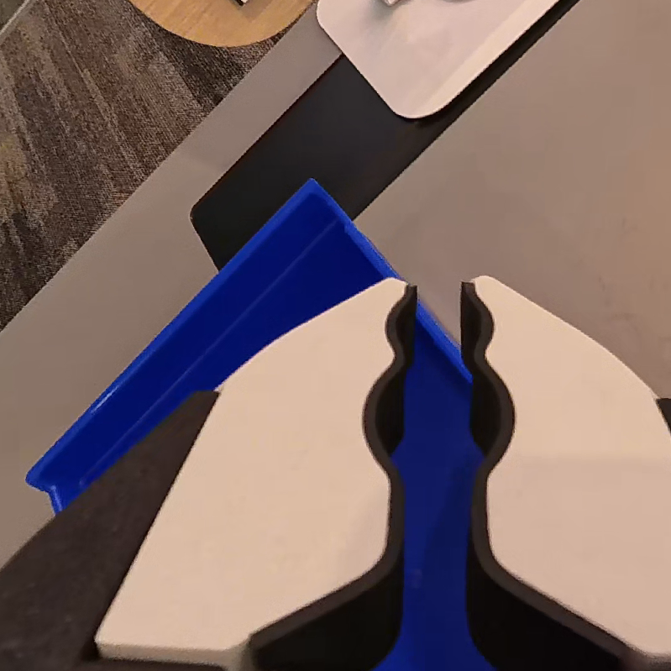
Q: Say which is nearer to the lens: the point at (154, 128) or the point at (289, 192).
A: The point at (289, 192) is closest.
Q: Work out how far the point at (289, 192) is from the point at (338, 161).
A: About 4.2 centimetres.
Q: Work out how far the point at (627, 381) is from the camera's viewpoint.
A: 9.3 centimetres.
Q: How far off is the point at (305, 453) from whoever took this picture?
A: 8.7 centimetres from the camera.
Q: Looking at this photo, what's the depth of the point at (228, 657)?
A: Roughly 6.5 centimetres.
